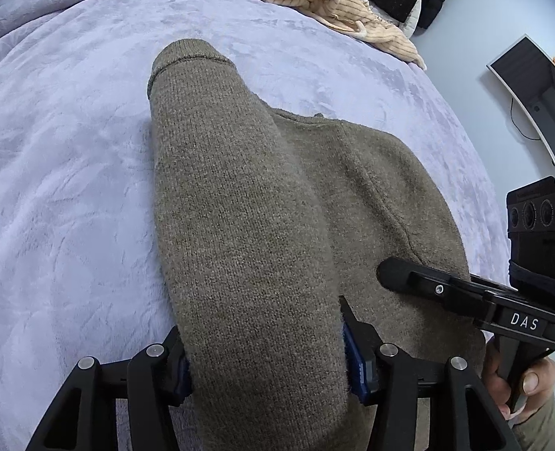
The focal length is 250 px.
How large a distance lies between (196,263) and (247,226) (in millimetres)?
20

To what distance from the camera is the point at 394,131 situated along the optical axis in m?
0.316

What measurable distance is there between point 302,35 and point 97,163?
1.258 feet

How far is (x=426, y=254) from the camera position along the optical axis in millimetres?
136

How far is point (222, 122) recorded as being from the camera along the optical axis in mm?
94

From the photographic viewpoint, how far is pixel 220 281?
0.074 m

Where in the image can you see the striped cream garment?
(335, 5)

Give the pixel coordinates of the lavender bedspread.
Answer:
(51,205)

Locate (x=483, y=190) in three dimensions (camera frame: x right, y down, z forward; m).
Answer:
(0.473, -0.089, 0.418)

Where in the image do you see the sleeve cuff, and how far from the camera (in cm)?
(187,55), 10.5 cm

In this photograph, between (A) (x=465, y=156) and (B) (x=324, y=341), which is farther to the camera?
(A) (x=465, y=156)

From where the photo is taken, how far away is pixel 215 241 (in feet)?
0.258

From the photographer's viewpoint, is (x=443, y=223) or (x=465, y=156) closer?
(x=443, y=223)

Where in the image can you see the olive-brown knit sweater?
(255, 269)

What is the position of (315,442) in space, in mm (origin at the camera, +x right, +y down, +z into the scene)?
(13, 71, 58)

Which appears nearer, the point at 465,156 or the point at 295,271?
the point at 295,271

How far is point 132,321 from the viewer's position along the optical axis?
9.9 cm

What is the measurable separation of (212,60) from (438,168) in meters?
0.376

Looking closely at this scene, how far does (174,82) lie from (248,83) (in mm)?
149

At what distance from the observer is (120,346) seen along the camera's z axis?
0.091 meters

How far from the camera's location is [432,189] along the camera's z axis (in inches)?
6.28
